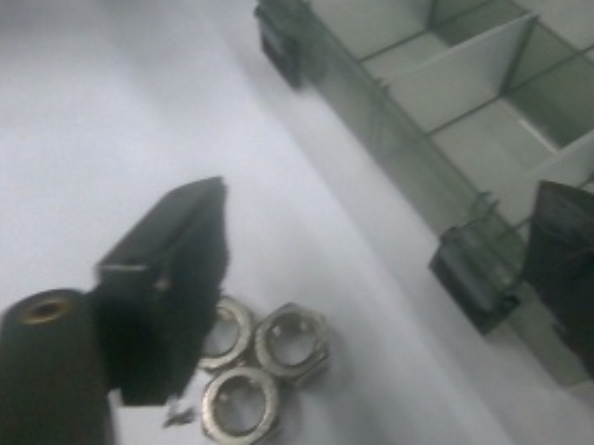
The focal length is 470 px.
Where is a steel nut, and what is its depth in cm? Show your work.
Pixel: (243, 381)
Edge pixels: (204, 406), (277, 406)
Size in the image = 277 - 204 = 73 px
Physical size ≈ 2.0 cm
Depth = focal length × physical size / size in the image = 470 × 2.0 / 73 = 12.9 cm
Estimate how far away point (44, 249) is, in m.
0.167
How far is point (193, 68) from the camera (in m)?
0.212
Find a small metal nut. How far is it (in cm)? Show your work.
Pixel: (294, 368)
Edge pixels: (261, 366), (324, 324)
Size in the image = √((324 - 261)² + (366 - 324)²) = 76 px
Physical size ≈ 2.2 cm
Depth = focal length × physical size / size in the image = 470 × 2.2 / 76 = 13.6 cm
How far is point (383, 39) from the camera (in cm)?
20.4
